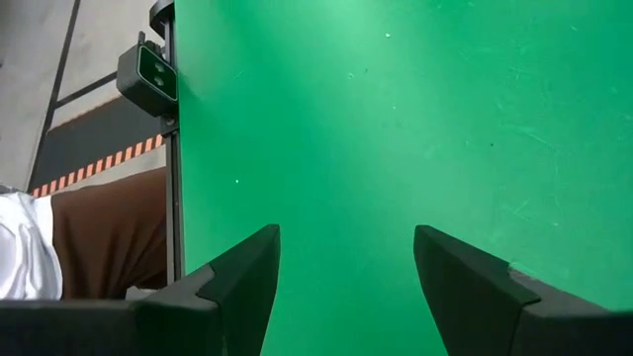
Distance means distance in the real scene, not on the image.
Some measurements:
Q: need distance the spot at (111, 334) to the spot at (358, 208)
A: Close to 0.175 meters.
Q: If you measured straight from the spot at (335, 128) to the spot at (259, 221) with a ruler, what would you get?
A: They're about 0.086 meters apart.
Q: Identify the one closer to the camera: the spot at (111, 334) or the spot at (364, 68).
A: The spot at (111, 334).
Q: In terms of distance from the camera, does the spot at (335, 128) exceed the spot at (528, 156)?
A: yes
